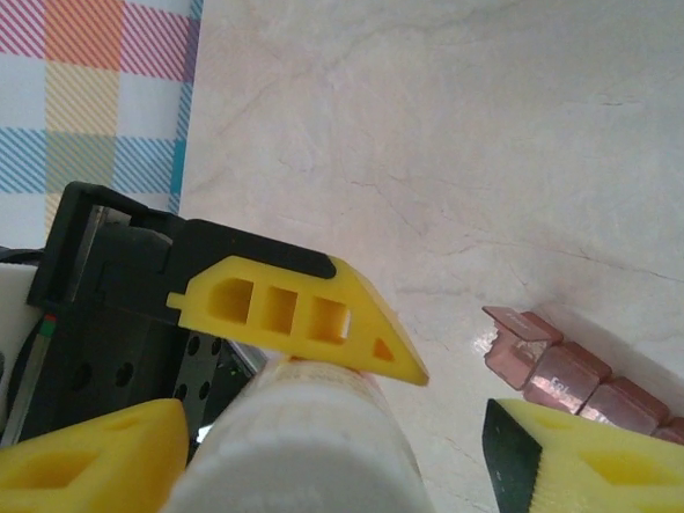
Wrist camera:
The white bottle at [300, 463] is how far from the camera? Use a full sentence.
Along the camera's viewing axis, the white bottle at [300, 463] is 5.9 centimeters out.
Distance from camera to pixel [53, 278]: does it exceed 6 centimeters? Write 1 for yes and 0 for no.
1
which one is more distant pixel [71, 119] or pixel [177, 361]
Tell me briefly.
For pixel [71, 119] versus pixel [177, 361], the deeper object is pixel [71, 119].
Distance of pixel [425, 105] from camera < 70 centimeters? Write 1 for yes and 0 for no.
1
